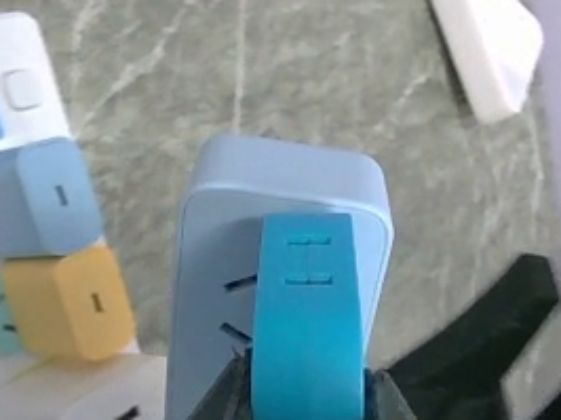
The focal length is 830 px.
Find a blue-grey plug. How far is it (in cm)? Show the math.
Position in the image: (30, 197)
Endpoints: (19, 145), (47, 256)
Size in pixels = sqrt((47 - 19)^2 + (256 - 145)^2) = 114 px
Physical size: about 4.1 cm
Distance from the camera = focal length * physical size / size in pixels = 830 * 4.1 / 114 = 29.9 cm
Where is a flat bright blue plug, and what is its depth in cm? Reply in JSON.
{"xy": [311, 408], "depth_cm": 12.0}
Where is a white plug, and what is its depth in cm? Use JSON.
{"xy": [83, 418], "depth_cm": 29.6}
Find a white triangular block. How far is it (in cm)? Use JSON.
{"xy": [484, 28], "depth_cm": 61.9}
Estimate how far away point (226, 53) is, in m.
0.469
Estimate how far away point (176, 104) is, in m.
0.440
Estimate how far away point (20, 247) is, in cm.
31.1
